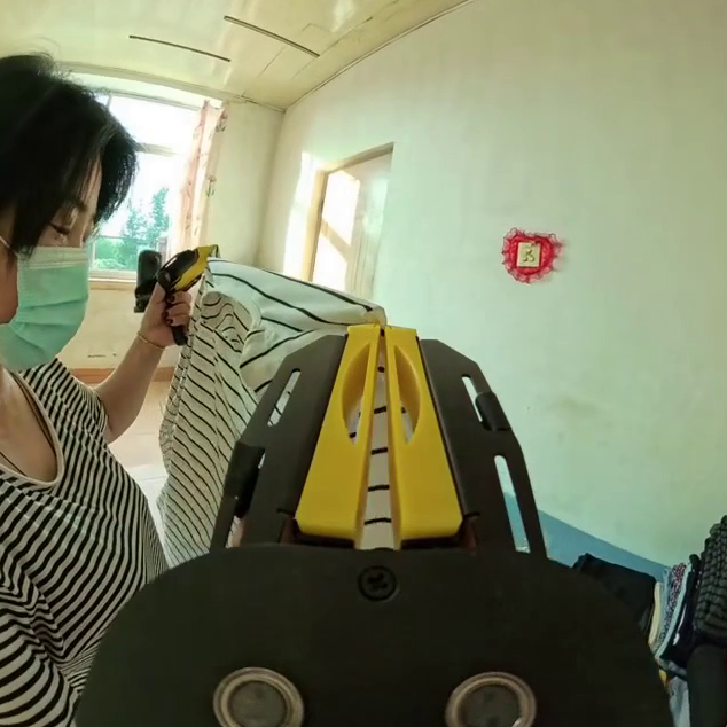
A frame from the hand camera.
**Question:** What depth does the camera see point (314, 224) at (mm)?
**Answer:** 2961 mm.

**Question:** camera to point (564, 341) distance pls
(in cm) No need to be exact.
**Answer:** 126 cm.

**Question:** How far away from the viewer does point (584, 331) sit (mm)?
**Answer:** 1181 mm.

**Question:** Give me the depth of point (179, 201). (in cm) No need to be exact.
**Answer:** 314 cm.

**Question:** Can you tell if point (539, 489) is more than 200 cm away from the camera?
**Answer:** No.

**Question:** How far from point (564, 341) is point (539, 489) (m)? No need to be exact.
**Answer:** 0.72 m.

